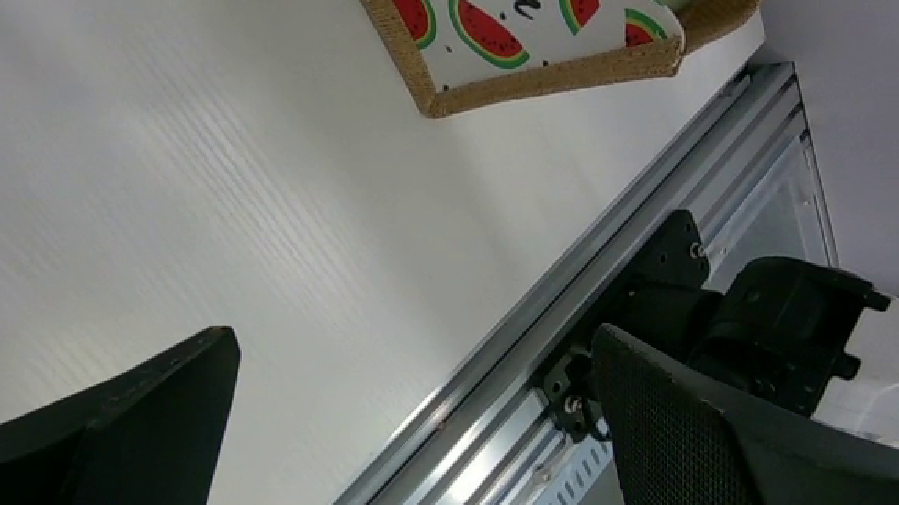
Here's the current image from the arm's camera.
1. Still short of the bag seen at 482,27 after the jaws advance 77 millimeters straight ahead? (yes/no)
Yes.
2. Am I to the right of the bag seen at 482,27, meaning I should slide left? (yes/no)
No.
